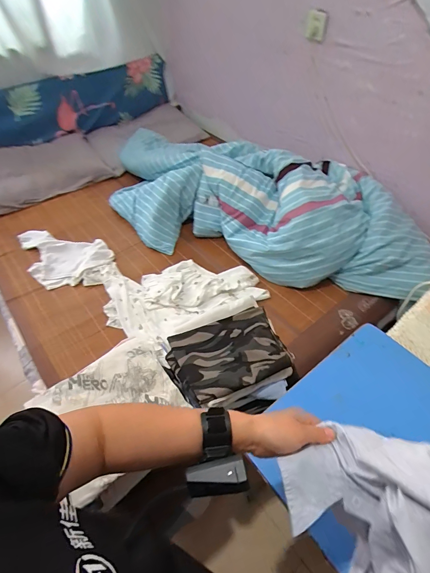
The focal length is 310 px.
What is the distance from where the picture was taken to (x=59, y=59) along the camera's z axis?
1.79 m

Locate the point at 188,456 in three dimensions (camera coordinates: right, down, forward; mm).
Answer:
(-32, 201, 368)

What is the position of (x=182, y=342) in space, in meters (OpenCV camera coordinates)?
(-0.078, 0.135, 0.753)

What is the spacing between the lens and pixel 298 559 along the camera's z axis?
1.03 meters

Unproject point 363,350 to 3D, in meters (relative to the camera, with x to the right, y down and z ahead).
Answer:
(0.315, 0.136, 0.660)

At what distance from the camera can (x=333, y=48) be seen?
1.30 m

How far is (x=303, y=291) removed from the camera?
1230 mm

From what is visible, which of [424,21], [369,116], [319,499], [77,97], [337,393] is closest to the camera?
[319,499]

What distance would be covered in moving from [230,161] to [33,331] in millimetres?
1061

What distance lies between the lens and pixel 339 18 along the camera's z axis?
122.3cm

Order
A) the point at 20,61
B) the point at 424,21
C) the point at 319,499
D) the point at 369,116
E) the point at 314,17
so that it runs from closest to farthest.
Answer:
the point at 319,499 → the point at 424,21 → the point at 314,17 → the point at 369,116 → the point at 20,61

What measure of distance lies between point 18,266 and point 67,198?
574 millimetres

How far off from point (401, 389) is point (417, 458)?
0.32 metres

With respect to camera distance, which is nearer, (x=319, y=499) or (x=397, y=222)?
(x=319, y=499)

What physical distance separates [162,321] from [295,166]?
0.81 m

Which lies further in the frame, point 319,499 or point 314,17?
point 314,17

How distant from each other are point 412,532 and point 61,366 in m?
1.04

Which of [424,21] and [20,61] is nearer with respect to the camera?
[424,21]

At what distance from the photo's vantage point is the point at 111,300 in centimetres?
122.6

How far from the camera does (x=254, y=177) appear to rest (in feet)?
4.31

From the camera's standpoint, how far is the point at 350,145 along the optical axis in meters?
1.55

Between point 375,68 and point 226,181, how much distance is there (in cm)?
74.7

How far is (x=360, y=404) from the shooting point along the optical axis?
638 mm
